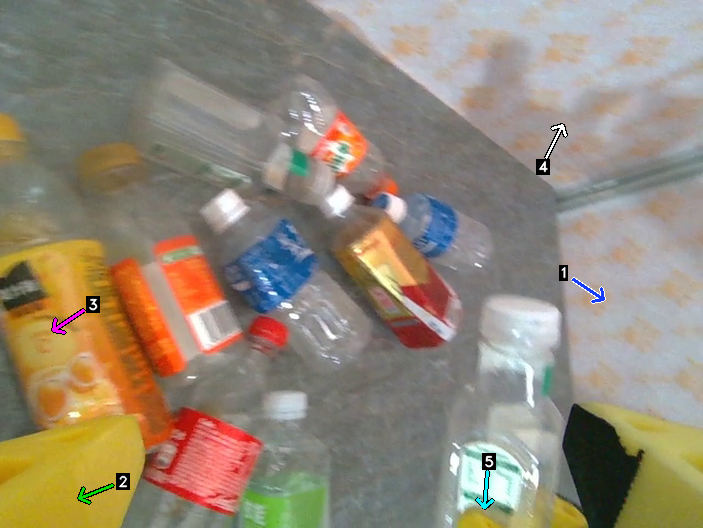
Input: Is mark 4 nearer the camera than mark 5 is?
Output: Nope
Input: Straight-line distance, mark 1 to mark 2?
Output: 33.3in
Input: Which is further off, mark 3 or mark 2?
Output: Mark 3
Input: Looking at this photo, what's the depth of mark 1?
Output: 29.8in
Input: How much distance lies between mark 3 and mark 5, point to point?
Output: 9.8in
